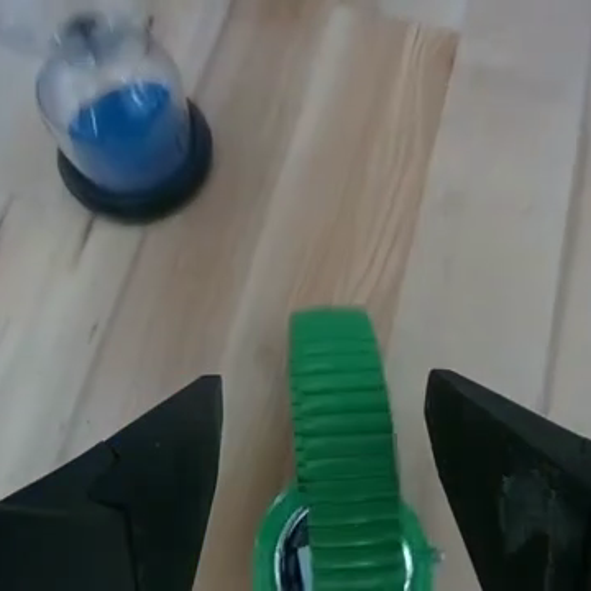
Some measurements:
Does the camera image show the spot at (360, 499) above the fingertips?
No.
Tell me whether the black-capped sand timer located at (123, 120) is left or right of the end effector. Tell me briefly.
Left for the black-capped sand timer located at (123, 120).
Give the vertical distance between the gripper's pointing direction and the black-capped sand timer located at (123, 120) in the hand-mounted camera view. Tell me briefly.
Move 5.2 cm up.
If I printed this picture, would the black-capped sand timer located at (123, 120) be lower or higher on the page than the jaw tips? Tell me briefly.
The black-capped sand timer located at (123, 120) is higher in the picture.
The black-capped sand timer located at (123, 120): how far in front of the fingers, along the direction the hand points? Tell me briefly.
4.6 cm more.
